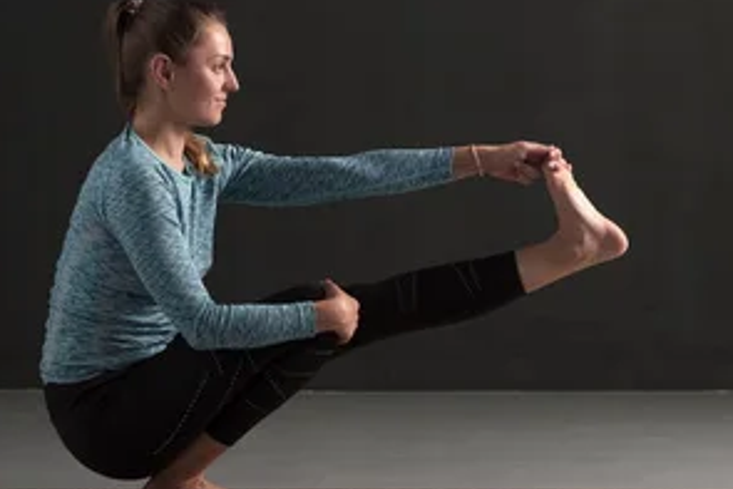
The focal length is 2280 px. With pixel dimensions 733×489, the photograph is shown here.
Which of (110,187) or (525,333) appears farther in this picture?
(525,333)

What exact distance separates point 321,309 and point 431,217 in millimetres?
2195

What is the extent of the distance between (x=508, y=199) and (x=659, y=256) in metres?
0.39

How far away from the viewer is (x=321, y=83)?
5562 mm

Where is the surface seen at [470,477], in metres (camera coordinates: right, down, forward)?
(0.19, 0.43, 4.29)

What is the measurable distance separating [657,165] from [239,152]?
1.97 meters

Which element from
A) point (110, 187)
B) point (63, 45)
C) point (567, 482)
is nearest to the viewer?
point (110, 187)

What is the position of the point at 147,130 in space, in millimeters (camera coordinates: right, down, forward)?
(-351, -183, 3653)

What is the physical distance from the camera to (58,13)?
554 cm

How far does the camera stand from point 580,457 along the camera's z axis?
4.54 metres

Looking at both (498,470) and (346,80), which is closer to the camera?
(498,470)

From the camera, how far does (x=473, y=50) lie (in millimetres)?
5573

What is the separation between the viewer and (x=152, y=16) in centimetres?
364

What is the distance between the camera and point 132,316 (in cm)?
362

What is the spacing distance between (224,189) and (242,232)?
5.74 ft

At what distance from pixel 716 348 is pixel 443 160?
6.45 ft

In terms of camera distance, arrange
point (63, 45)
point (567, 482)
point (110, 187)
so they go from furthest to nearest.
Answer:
point (63, 45)
point (567, 482)
point (110, 187)

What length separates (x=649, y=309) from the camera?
18.4ft

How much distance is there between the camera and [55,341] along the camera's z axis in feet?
12.0

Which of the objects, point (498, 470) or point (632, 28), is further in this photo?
point (632, 28)

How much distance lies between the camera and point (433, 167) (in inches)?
151

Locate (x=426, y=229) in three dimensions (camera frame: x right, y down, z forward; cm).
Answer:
(15, -4, 563)

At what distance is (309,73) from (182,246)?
2.08 meters
